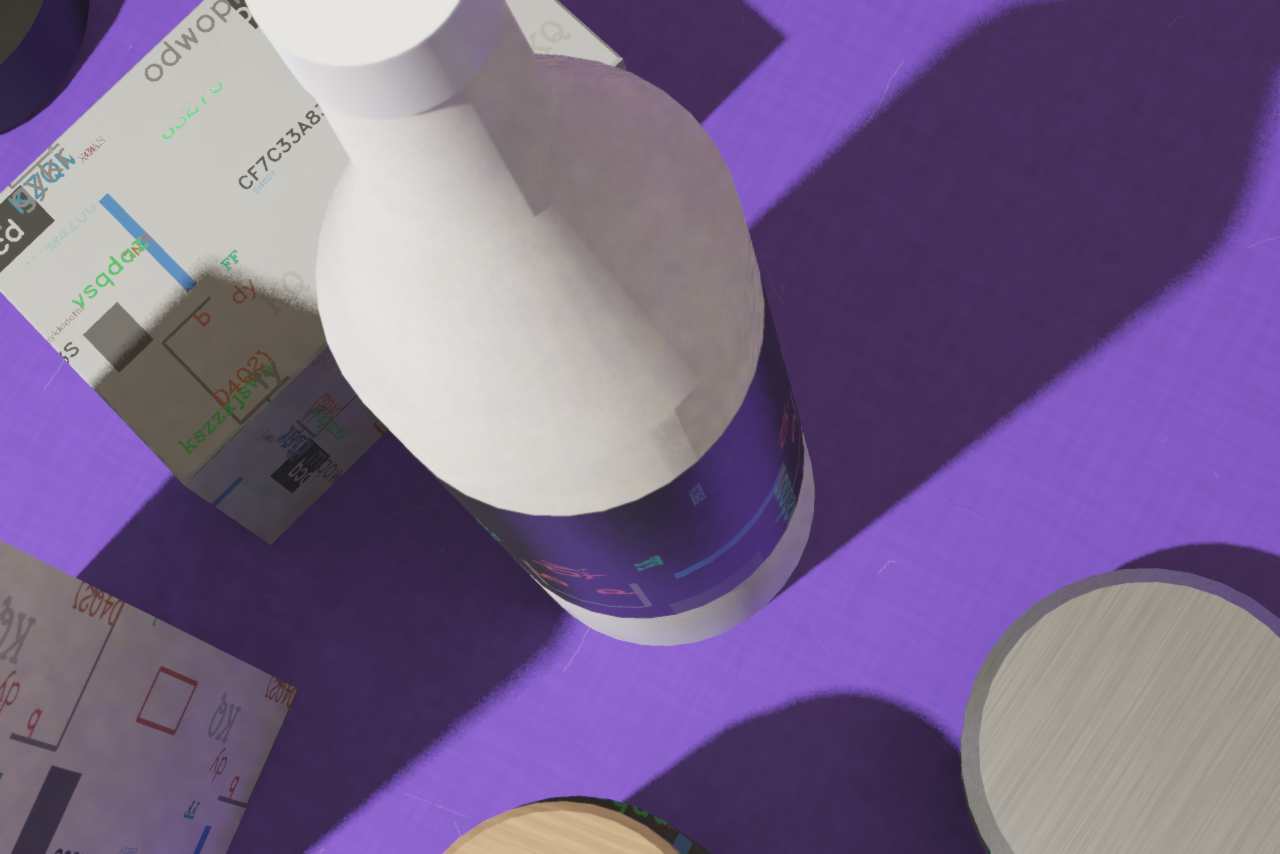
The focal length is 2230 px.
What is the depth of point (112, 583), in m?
0.580
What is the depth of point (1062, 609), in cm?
50.9
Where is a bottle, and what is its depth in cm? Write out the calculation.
Pixel: (555, 310)
Edges: (335, 357), (752, 245)
Apparent size = sqrt((752 - 335)^2 + (357 - 245)^2) = 432 px
True size: about 7.4 cm
Depth = focal length * true size / apparent size = 2230 * 7.4 / 432 = 38.2 cm
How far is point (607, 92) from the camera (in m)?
0.360
